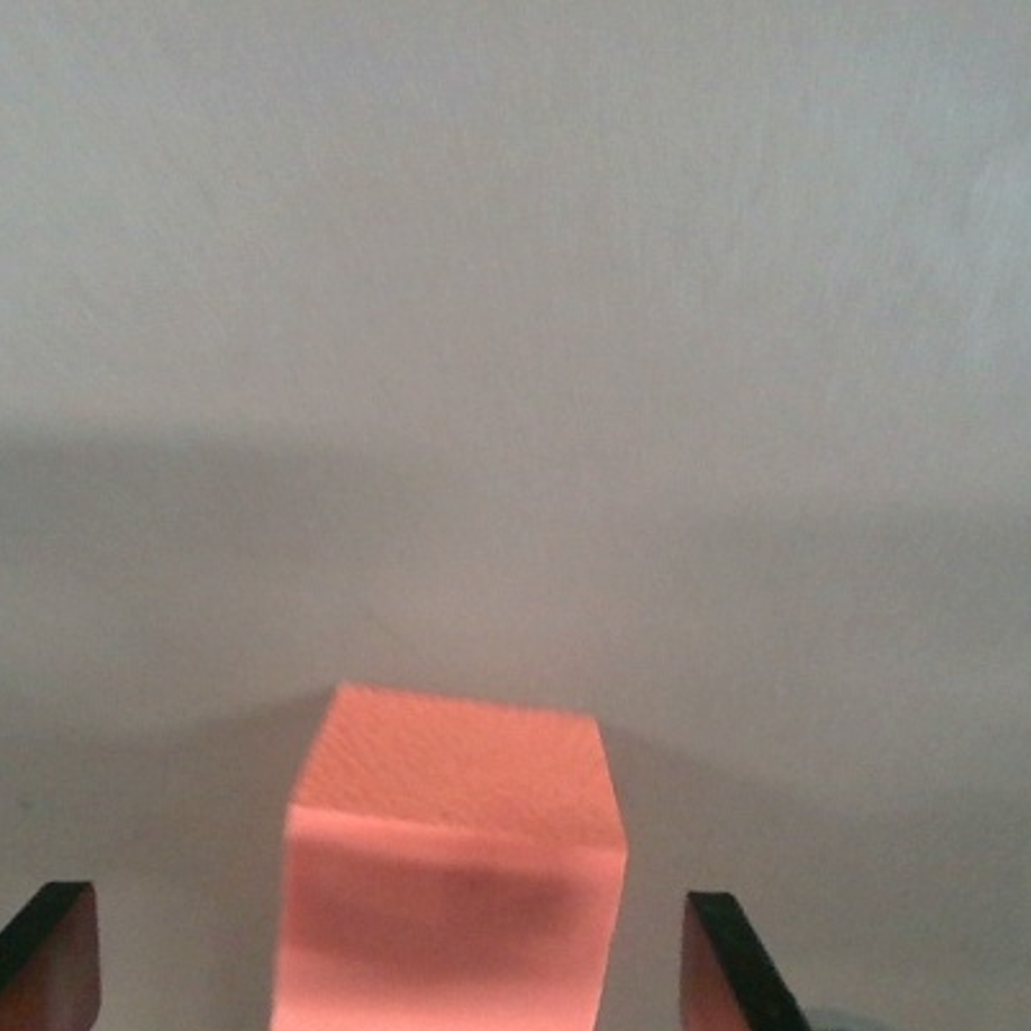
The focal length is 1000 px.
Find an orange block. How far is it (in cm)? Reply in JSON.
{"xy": [455, 829], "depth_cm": 16.8}
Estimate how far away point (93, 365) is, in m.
0.214
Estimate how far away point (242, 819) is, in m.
0.237
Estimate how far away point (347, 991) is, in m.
0.175
